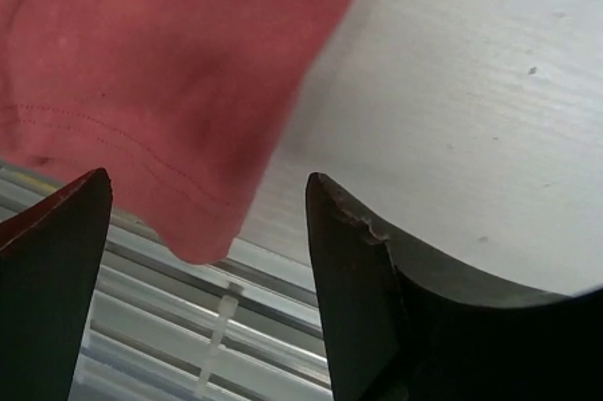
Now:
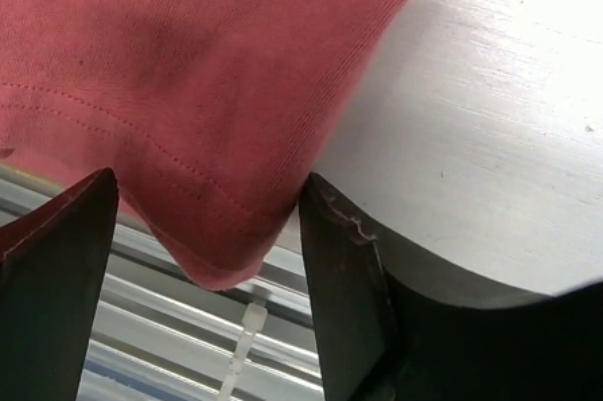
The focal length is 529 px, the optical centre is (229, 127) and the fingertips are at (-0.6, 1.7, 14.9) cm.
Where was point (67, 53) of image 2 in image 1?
[94, 88]
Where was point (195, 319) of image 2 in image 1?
[176, 307]
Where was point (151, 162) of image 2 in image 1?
[146, 169]
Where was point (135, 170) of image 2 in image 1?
[134, 175]
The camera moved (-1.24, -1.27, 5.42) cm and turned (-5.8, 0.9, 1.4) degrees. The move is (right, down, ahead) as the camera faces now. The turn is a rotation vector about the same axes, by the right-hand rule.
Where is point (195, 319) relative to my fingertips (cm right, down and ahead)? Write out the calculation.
Same point in image 1: (176, 307)
Lens distortion: small
With the camera's turn undone = (176, 307) rotated by (5.8, -0.9, -1.4) degrees = (173, 251)
Disparity in y = 251 − 319 = -68 px
Pixels from centre = 251 − 127 = 124 px
Depth = (focal length × move down − pixels from centre × move ahead) ÷ disparity = (529 × (-1.27) − 124 × 5.42) ÷ (-68) = (-671.83 − 672.08) ÷ (-68) = -1343.91 ÷ (-68) = 19.8 cm
Right of the camera = (x − centre x) × depth ÷ focal length = (195 − 229) × 19.8 ÷ 529 = -1.3 cm
Down from the camera = (y − centre y) × depth ÷ focal length = (319 − 127) × 19.8 ÷ 529 = 7.2 cm
From the fingertips = (right, down, depth) − fingertips = (-1.3, 7.2, 19.8) − (-0.6, 1.7, 14.9) = (-0.7, 5.5, 4.9) cm
If I closed now, would that point be between the fingertips? no
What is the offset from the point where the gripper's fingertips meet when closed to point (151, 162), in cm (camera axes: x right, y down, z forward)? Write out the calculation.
Same point in image 1: (146, 169)
Lens distortion: small
With the camera's turn undone = (146, 169) rotated by (5.8, -0.9, -1.4) degrees = (138, 118)
Disparity in y = 118 − 162 = -44 px
Pixels from centre = 118 − 127 = -9 px
Depth = (focal length × move down − pixels from centre × move ahead) ÷ disparity = (529 × (-1.27) − (-9) × 5.42) ÷ (-44) = (-671.83 − (-48.78)) ÷ (-44) = -623.05 ÷ (-44) = 14.2 cm
Right of the camera = (x − centre x) × depth ÷ focal length = (151 − 229) × 14.2 ÷ 529 = -2.1 cm
Down from the camera = (y − centre y) × depth ÷ focal length = (162 − 127) × 14.2 ÷ 529 = 0.9 cm
From the fingertips = (right, down, depth) − fingertips = (-2.1, 0.9, 14.2) − (-0.6, 1.7, 14.9) = (-1.5, -0.8, -0.7) cm
If I closed now, would that point be between the fingertips? maybe
